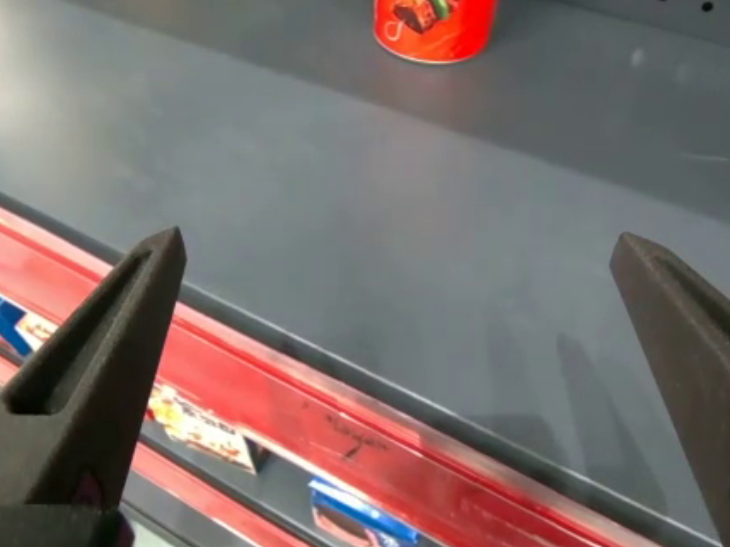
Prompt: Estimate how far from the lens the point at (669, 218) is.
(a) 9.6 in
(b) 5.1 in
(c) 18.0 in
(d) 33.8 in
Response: a

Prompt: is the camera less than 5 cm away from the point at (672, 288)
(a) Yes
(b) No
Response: b

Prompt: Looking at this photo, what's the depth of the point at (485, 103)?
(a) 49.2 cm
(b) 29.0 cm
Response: b

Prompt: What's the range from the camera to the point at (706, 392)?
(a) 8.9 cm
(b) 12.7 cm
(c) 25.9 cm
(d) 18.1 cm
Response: a

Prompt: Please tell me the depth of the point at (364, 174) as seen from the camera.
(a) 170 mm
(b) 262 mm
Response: b

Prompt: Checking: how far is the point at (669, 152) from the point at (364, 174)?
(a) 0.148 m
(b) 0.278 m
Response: a

